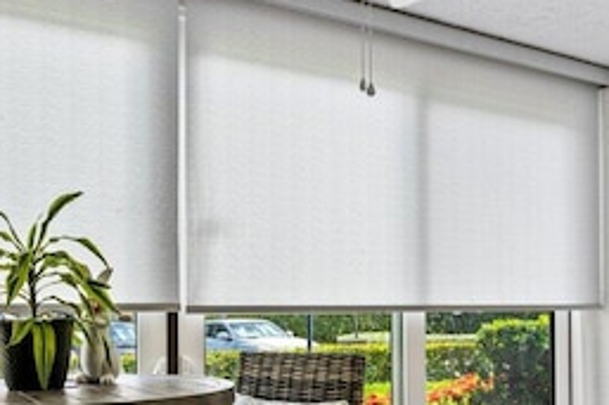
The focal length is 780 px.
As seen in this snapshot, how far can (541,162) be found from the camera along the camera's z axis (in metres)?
3.75

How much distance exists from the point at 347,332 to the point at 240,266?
64 centimetres

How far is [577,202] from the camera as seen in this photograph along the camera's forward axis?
3.88 meters

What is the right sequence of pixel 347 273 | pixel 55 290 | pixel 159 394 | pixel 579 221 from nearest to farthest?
1. pixel 159 394
2. pixel 55 290
3. pixel 347 273
4. pixel 579 221

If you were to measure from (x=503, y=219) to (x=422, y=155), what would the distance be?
534 millimetres

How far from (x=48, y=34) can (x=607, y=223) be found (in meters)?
2.78

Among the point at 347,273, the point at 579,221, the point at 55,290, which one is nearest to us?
the point at 55,290

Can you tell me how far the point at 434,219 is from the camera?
333cm

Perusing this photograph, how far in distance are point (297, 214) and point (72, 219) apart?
86cm

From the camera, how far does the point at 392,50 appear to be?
331 centimetres

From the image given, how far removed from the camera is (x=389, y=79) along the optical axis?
3.28 meters

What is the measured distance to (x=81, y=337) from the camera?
195 cm

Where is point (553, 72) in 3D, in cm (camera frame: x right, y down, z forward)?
(112, -57, 377)

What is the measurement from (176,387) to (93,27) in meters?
1.28

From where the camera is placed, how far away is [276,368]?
250 centimetres

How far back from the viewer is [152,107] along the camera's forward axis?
266cm

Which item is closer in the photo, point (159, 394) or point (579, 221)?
point (159, 394)

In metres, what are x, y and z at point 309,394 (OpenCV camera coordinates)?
(0.01, 0.61, 2.41)

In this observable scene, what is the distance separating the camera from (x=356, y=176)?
3.12 meters

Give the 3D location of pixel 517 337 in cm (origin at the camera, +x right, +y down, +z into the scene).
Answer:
(102, 66, 378)

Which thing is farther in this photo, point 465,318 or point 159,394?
point 465,318

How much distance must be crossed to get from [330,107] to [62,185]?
44.3 inches

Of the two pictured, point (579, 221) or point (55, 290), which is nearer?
point (55, 290)
